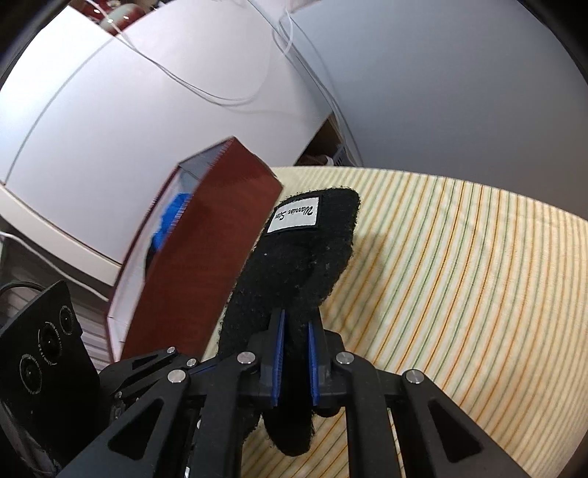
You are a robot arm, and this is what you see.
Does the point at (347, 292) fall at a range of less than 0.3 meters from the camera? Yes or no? yes
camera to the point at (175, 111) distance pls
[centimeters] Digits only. 28.9
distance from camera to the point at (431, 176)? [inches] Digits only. 6.7
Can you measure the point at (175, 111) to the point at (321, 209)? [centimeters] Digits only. 34.4
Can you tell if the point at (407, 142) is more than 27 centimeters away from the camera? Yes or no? yes
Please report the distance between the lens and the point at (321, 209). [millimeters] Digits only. 132
